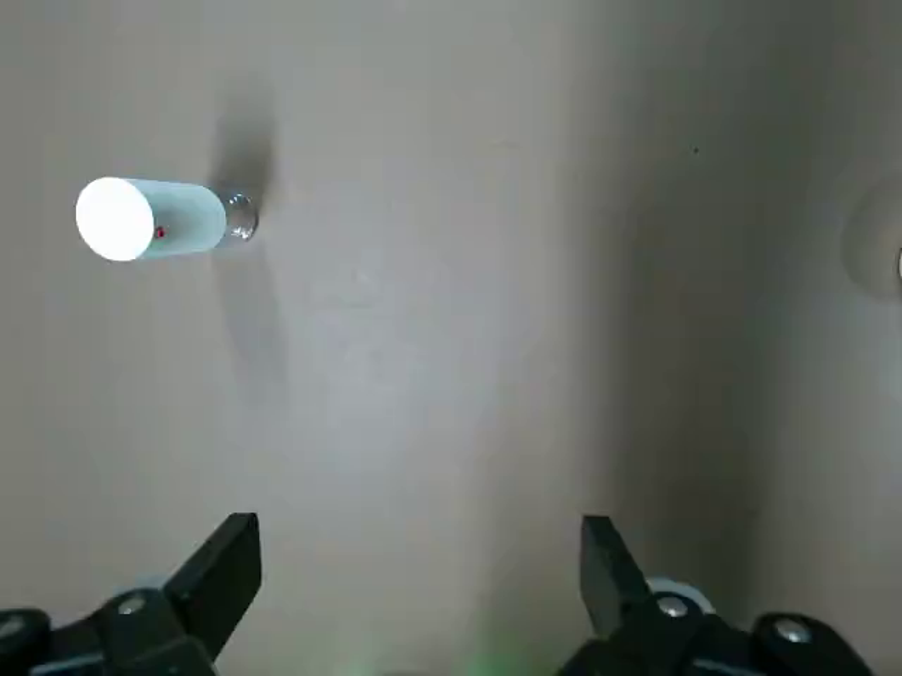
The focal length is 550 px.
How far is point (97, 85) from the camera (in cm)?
53.5
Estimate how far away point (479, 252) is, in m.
0.55
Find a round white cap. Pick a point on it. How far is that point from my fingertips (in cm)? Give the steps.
Where the fingertips would meet: at (424, 523), depth ~ 15.6 cm
Round white cap: at (114, 214), depth ~ 38.5 cm
Ahead = object depth - fingertip depth = 38.5 - 15.6 = 22.9 cm
Right of the fingertips ~ -23.2 cm
Down from the fingertips ~ -14.4 cm
Distance = sqrt(ahead**2 + right**2 + down**2) = sqrt(22.9**2 + (-23.2)**2 + (-14.4)**2) = 35.6 cm
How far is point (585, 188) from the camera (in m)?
0.53
